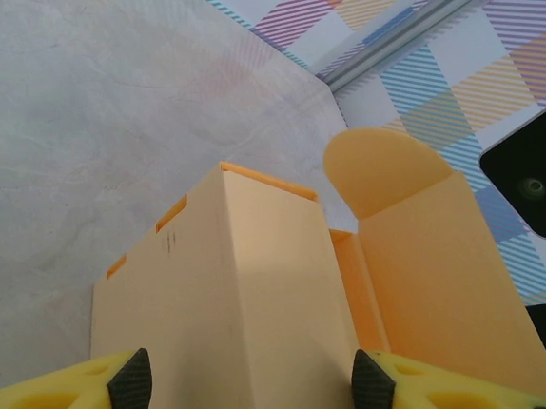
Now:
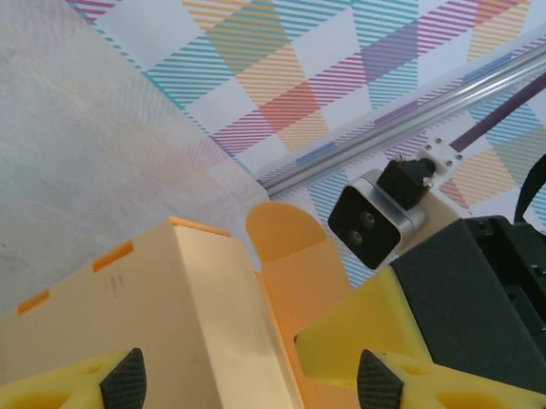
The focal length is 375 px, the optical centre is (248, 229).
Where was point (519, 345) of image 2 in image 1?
moved
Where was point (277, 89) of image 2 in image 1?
out of view
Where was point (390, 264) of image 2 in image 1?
moved
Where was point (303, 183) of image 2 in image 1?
[374, 69]
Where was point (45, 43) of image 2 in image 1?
out of view
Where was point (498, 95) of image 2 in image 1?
out of view
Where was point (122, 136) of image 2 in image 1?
[126, 52]
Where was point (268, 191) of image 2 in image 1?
[331, 87]
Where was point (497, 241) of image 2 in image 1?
moved
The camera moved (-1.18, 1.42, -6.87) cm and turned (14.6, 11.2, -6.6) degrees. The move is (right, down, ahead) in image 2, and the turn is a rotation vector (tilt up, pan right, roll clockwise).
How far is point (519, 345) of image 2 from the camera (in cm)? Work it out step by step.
Same point in image 1: it moved, so can't triangulate
Estimated depth ≈ 10.1 cm
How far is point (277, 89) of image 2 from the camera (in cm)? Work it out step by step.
Same point in image 1: out of view, so can't triangulate
Estimated depth ≈ 57.6 cm
